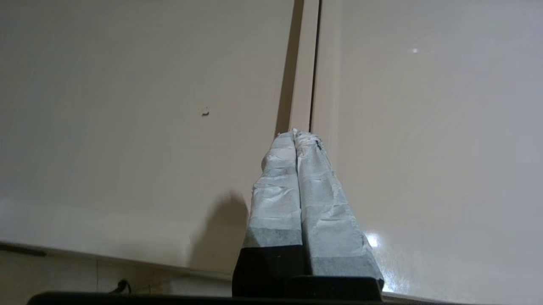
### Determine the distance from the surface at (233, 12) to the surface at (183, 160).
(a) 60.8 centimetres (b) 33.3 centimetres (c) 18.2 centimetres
(c) 18.2 centimetres

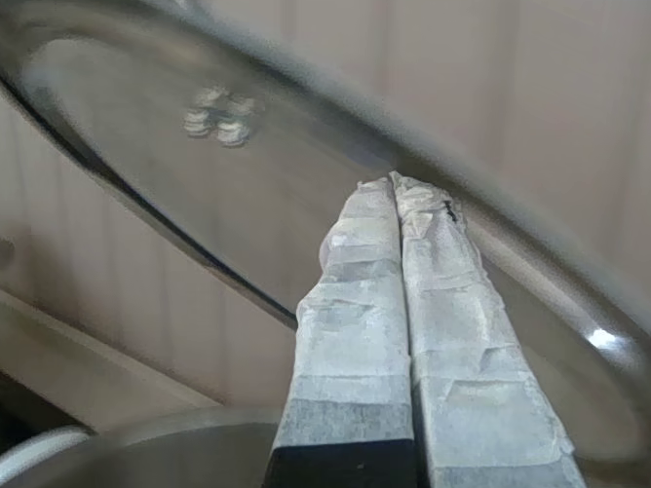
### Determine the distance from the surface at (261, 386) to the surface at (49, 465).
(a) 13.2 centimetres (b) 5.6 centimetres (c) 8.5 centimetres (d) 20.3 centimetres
(d) 20.3 centimetres

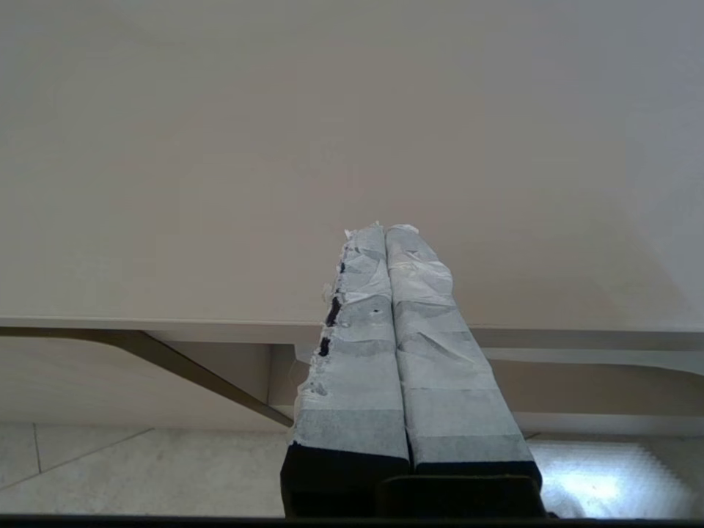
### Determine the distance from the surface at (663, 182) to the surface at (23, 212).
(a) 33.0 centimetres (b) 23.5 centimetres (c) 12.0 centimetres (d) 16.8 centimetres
(a) 33.0 centimetres

